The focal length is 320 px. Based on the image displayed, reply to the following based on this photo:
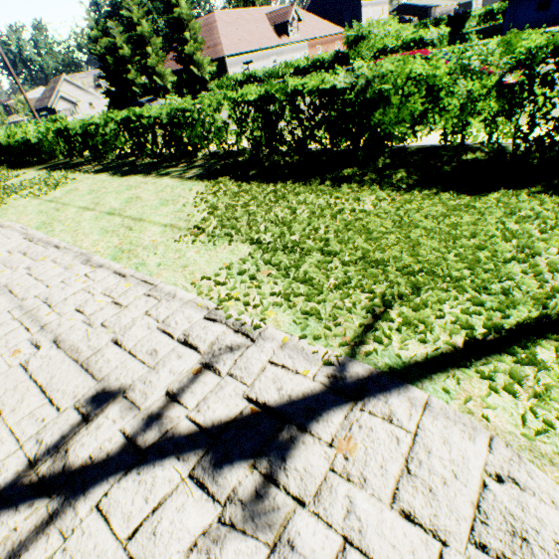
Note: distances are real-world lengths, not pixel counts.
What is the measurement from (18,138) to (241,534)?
964 inches

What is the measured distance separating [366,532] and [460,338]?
1.69 m

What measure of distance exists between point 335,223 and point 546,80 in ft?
12.3

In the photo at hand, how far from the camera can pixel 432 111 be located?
574cm

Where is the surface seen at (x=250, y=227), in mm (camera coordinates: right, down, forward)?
(-502, -885, 5311)

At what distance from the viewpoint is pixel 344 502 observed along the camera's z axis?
1.96 meters

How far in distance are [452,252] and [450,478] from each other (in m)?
2.56

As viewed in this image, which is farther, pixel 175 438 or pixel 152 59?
pixel 152 59

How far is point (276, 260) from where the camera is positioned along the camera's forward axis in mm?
4370

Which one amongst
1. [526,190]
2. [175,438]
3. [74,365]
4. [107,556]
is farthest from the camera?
[526,190]

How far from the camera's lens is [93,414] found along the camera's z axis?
2.81 m

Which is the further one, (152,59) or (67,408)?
(152,59)

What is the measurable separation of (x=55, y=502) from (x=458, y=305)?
365 centimetres

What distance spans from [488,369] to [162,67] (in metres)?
42.4

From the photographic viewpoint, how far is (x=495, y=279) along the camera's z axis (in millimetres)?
3191

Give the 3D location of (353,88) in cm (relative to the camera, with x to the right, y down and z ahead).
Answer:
(144, -376, 620)

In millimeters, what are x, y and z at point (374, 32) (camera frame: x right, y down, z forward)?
(6489, -17008, 21663)

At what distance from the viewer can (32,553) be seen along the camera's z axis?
201 cm

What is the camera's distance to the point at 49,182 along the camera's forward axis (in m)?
12.5

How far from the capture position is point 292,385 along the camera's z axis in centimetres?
269

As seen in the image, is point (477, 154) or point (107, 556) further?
point (477, 154)

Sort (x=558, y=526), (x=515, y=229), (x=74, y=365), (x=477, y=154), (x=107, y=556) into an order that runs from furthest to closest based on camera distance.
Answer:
(x=477, y=154) > (x=515, y=229) > (x=74, y=365) > (x=107, y=556) > (x=558, y=526)

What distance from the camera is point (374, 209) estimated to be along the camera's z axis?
495cm
